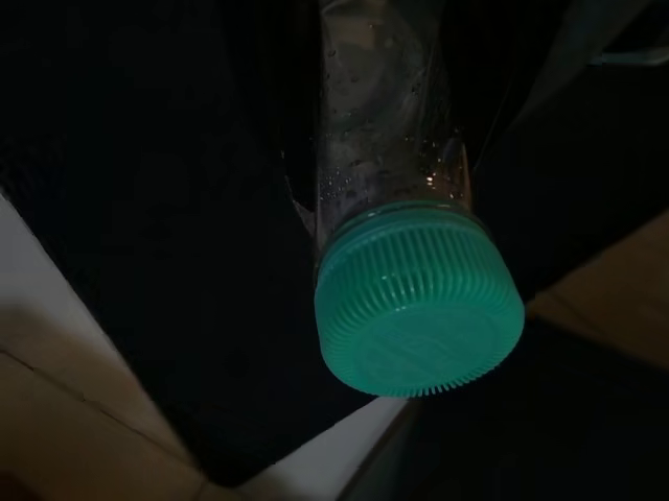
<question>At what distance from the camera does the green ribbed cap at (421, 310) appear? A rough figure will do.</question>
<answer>6 centimetres</answer>
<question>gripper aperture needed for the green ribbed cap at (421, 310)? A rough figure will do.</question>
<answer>3 centimetres</answer>
